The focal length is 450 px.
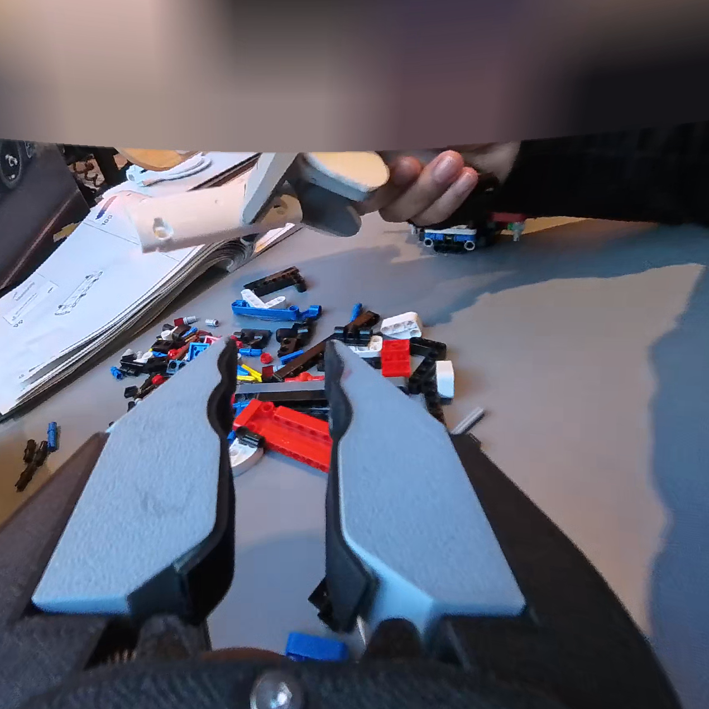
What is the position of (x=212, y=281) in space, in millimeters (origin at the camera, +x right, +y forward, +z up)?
(-129, 392, 65)

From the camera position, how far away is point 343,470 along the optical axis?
85 millimetres

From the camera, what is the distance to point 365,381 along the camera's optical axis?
11.2 centimetres

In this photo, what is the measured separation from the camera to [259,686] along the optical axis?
4.8 cm

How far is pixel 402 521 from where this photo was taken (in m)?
0.08

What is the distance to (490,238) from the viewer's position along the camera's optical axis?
37.1 cm

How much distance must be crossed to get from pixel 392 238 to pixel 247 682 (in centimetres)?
39.0

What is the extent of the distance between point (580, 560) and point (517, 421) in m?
0.17

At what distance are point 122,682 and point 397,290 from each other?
0.32 metres

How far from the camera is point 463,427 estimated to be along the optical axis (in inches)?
9.14

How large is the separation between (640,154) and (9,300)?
522 mm

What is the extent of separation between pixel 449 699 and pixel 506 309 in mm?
284

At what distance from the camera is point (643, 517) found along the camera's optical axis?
0.20m

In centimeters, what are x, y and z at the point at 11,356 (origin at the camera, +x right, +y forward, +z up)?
(-27.9, 32.7, -0.1)

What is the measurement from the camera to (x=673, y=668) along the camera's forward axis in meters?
0.15

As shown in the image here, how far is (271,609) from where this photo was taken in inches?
6.80

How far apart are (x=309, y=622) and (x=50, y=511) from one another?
13.2cm

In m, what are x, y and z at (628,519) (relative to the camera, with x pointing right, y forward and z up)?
(0.107, 0.195, -0.067)
